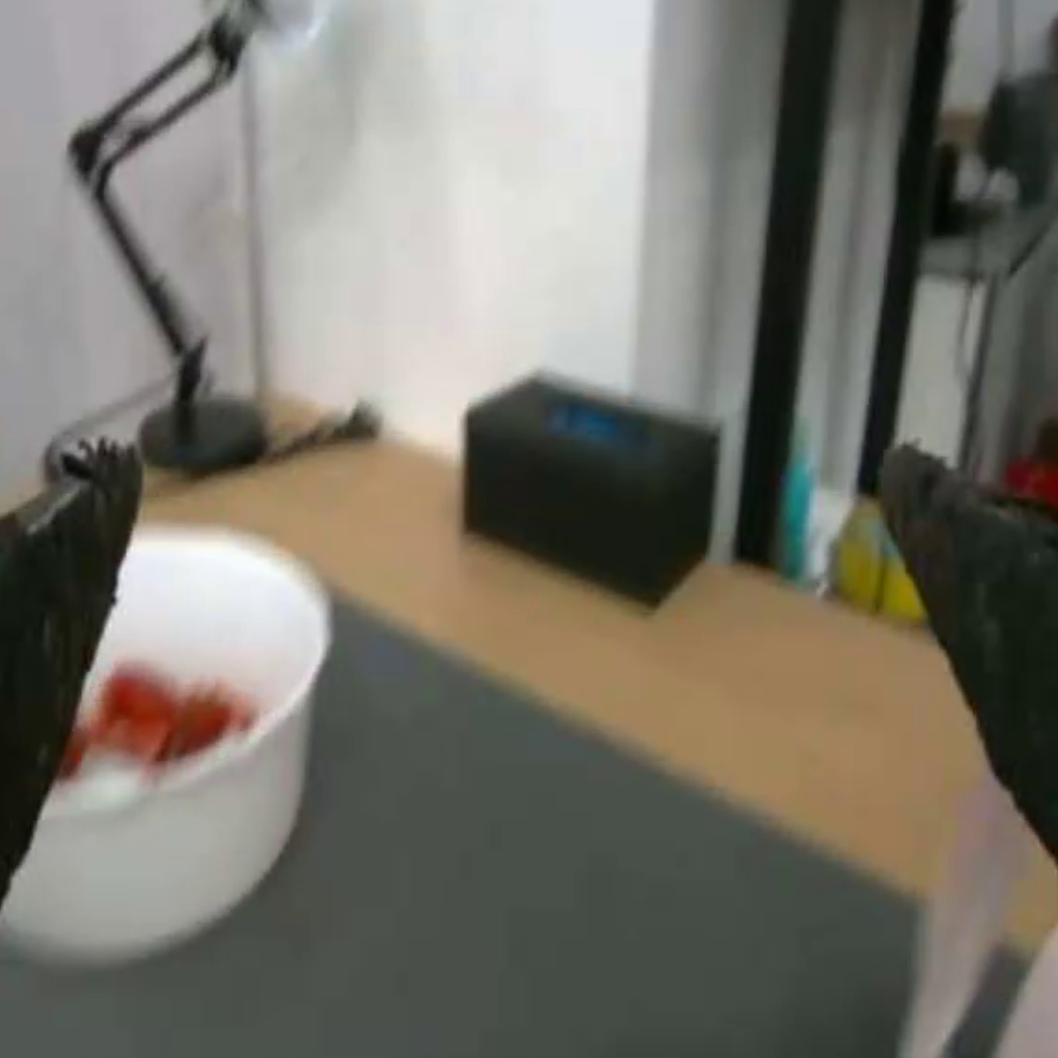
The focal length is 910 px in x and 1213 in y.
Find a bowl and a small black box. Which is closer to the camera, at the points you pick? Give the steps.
Bowl: pixel (143, 856), depth ~ 43.6 cm
Small black box: pixel (589, 481), depth ~ 75.4 cm
Comparison: 43.6 < 75.4
Closer to the camera: bowl
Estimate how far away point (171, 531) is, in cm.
86.1
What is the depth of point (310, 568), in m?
0.806
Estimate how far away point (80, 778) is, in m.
0.545
